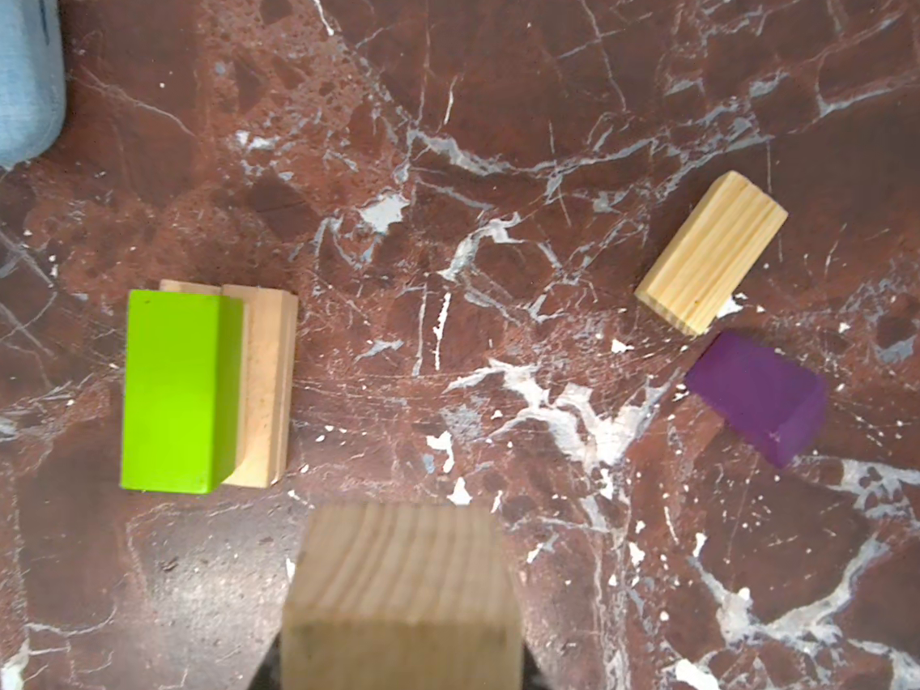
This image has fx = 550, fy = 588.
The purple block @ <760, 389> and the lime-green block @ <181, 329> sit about 22.6 cm from each other.
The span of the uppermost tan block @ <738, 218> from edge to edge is 3.3 cm.
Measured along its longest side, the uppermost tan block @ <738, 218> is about 6.4 cm.
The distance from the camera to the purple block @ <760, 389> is 22.5 cm.
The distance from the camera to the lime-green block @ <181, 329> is 17.6 cm.
